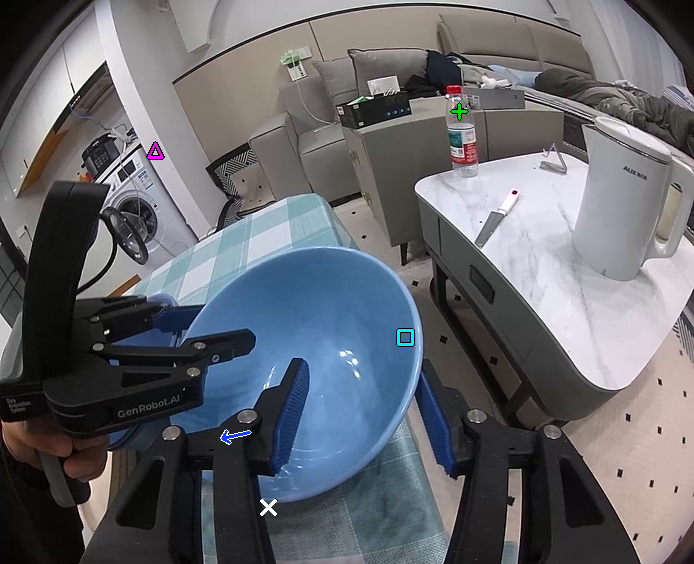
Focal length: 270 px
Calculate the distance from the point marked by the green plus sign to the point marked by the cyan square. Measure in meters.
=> 0.563 metres
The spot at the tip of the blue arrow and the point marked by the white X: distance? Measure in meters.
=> 0.152 metres
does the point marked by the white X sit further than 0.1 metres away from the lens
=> yes
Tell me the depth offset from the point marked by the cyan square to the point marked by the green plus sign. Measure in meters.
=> 0.304 metres
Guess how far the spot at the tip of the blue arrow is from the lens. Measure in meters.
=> 0.065 metres
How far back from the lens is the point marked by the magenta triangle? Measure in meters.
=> 1.003 metres
